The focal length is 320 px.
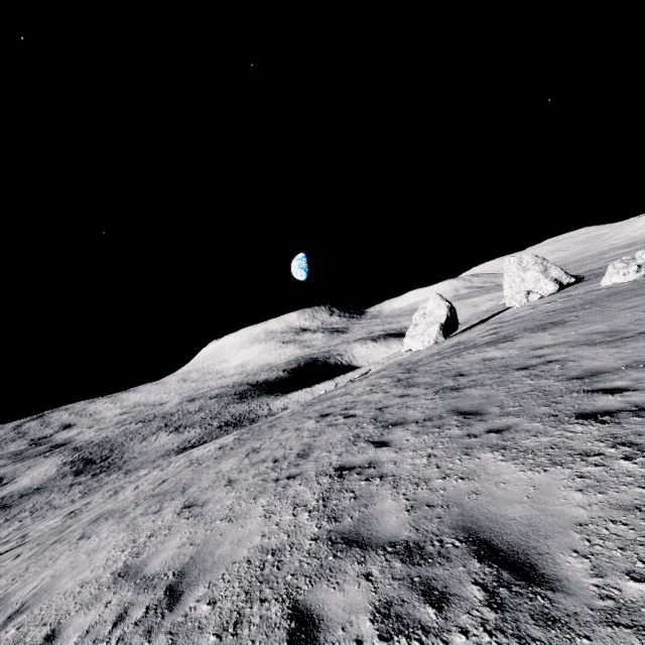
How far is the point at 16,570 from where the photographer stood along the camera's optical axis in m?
8.55

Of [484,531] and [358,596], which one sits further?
[484,531]

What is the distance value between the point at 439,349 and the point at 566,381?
696 inches

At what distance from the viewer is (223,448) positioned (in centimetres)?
1564

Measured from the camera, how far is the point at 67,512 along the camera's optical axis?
22969mm

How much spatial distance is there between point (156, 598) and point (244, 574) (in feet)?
4.46

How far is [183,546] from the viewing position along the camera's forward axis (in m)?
5.52

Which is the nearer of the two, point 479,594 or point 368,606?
point 479,594

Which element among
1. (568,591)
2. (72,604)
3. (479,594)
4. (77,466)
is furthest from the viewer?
(77,466)

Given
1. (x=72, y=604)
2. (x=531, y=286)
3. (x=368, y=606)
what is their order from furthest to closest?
(x=531, y=286), (x=72, y=604), (x=368, y=606)

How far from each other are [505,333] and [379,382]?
6.59 m

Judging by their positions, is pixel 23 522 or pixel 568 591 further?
pixel 23 522

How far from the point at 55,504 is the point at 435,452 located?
55.8 meters

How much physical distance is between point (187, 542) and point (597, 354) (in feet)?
31.3

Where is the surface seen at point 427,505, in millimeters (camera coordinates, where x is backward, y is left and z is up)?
(-4129, -1348, -2342)

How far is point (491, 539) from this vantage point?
321 centimetres

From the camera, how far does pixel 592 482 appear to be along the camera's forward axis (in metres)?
3.48

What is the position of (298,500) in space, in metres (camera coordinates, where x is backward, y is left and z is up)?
(-5.56, 0.41, -3.07)

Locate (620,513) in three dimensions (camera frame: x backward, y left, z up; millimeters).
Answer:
(-2969, -2741, -1758)

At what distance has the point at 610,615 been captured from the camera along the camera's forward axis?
2195 mm

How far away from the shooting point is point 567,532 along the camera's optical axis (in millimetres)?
2973

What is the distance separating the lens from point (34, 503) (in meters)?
46.9

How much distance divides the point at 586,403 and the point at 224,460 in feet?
36.4
